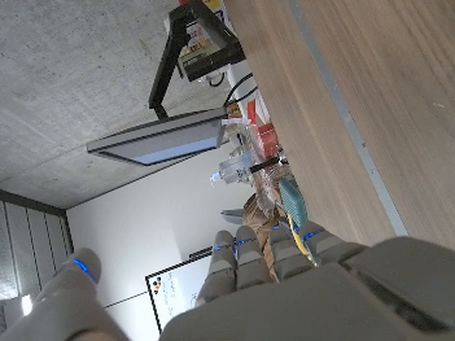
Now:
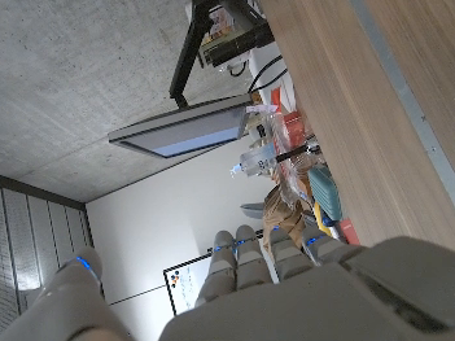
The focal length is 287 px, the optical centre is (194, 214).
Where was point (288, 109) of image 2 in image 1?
[263, 121]
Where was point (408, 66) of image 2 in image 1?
[350, 99]
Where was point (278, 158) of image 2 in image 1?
[252, 169]
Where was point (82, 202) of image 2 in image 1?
[62, 209]
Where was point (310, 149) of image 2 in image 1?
[281, 161]
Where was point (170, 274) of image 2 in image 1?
[152, 280]
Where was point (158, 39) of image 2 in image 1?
[138, 49]
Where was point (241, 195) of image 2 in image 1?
[219, 202]
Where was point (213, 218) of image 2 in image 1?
[193, 225]
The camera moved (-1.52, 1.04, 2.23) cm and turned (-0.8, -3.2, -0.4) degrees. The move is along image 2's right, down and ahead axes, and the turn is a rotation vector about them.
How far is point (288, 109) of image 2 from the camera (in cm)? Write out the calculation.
In image 1: (263, 121)
Lens distortion: small, but non-square pixels can throw off triangulation
Depth by eye ~ 93.2 cm
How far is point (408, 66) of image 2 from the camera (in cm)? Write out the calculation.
In image 1: (350, 99)
Lens distortion: small, but non-square pixels can throw off triangulation
Depth by eye ~ 23.5 cm
